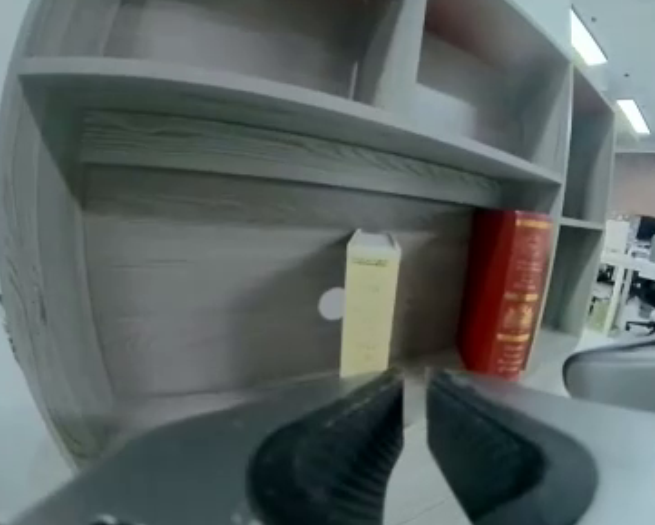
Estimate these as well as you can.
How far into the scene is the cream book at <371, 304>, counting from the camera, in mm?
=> From where the picture was taken, the cream book at <371, 304> is about 240 mm away.
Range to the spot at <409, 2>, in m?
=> In camera coordinates, the spot at <409, 2> has a depth of 0.190 m.
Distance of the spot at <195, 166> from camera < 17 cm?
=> No
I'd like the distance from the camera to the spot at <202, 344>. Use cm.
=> Along the camera's viewing axis, the spot at <202, 344> is 34.1 cm out.
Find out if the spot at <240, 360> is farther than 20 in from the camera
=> No
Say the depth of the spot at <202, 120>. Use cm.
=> From the lens, the spot at <202, 120> is about 26.5 cm away.
